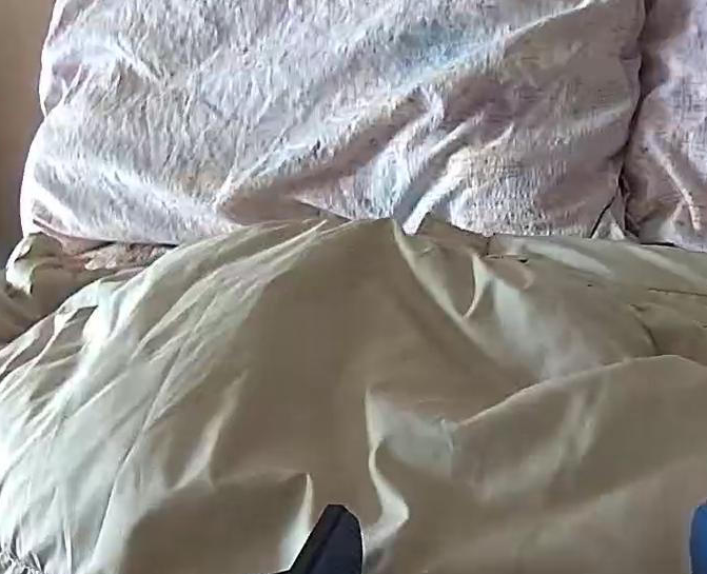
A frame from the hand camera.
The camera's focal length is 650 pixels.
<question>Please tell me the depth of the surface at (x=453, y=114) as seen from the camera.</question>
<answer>42.2 centimeters from the camera.</answer>
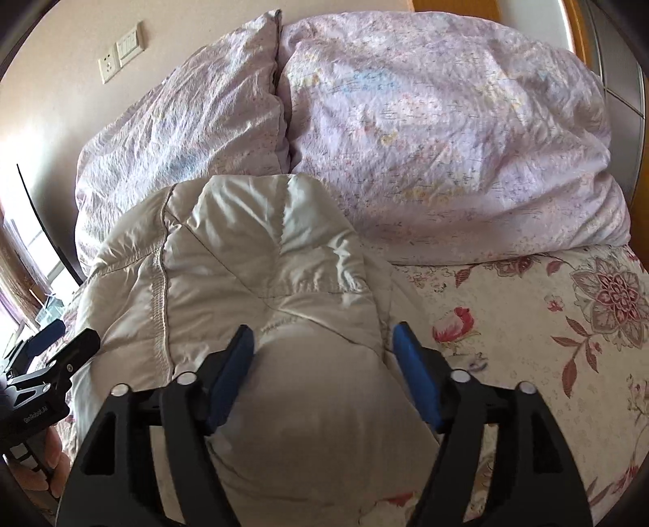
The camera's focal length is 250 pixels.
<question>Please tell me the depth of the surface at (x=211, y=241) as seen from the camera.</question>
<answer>15.8 centimeters from the camera.</answer>
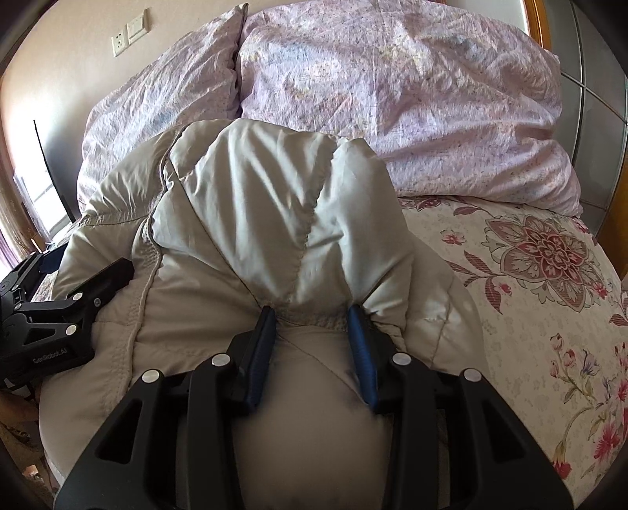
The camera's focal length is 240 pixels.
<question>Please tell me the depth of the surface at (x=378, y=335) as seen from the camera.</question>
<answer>8.9 centimeters from the camera.</answer>
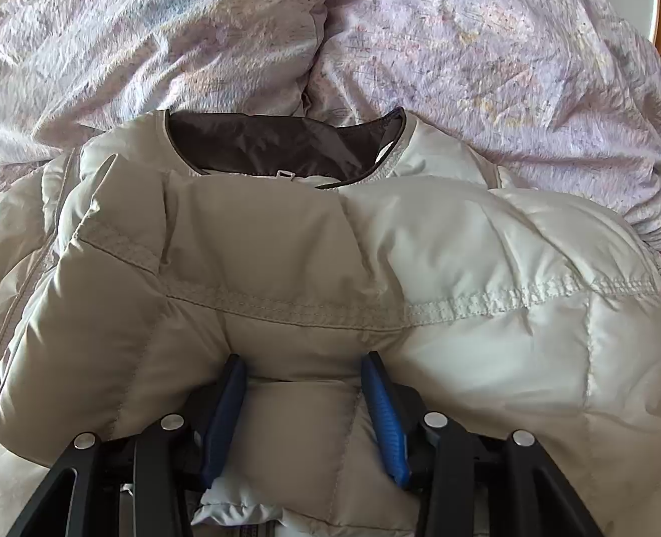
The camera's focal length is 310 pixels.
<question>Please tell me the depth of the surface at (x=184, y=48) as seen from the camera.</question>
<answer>18.9 centimeters from the camera.</answer>
